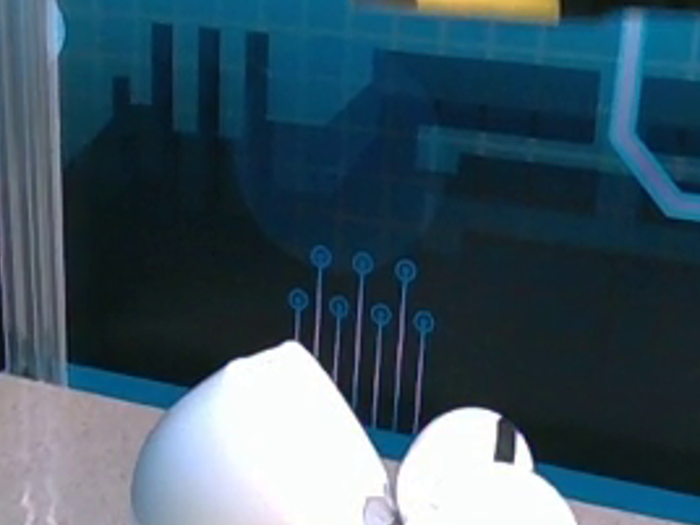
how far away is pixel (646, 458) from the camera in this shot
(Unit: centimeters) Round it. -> 74 centimeters.
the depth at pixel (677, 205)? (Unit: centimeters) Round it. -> 69 centimeters.
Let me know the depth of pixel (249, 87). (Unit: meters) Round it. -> 0.82 meters.
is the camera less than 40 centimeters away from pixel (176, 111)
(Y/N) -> N.
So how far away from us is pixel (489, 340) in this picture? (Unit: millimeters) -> 776 millimeters.
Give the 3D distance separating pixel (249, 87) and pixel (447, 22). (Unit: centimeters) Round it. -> 17 centimeters.
